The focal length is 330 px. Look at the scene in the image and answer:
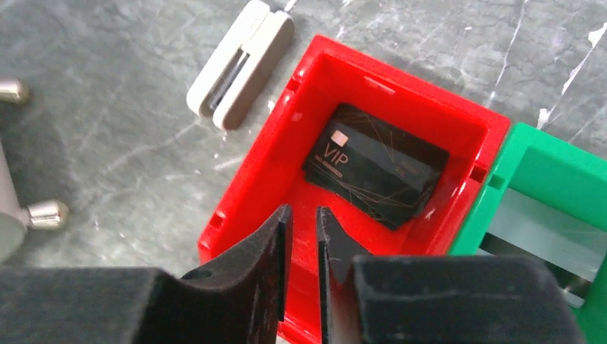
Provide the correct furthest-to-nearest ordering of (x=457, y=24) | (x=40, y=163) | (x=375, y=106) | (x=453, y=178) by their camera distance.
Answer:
(x=40, y=163) → (x=457, y=24) → (x=375, y=106) → (x=453, y=178)

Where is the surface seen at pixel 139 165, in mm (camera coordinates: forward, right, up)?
(292, -142, 6)

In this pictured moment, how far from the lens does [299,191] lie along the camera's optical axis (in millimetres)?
262

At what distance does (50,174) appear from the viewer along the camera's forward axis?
0.307 metres

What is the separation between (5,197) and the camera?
22.9cm

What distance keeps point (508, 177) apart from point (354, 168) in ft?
0.350

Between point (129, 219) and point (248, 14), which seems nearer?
point (248, 14)

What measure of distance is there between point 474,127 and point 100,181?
0.981 ft

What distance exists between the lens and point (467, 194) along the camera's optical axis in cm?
16.9

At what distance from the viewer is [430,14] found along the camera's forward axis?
265 mm

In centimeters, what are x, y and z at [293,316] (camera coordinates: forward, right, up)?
(21.0, -0.6, -9.1)

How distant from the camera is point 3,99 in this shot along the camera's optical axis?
0.318m

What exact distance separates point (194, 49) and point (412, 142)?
20.7cm

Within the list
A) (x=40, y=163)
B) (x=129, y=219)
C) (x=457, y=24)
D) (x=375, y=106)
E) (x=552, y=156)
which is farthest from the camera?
(x=40, y=163)

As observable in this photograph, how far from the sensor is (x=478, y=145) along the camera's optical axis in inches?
6.98

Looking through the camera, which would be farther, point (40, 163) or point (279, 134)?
point (40, 163)

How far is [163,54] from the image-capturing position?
0.999ft

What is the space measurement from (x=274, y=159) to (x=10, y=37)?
0.327 metres

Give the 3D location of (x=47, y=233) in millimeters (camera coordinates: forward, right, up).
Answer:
(299, -226, -54)

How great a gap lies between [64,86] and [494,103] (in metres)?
0.379

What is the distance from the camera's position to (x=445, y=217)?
17.1cm

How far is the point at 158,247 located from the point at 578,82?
35.3 cm

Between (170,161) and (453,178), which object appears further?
(170,161)
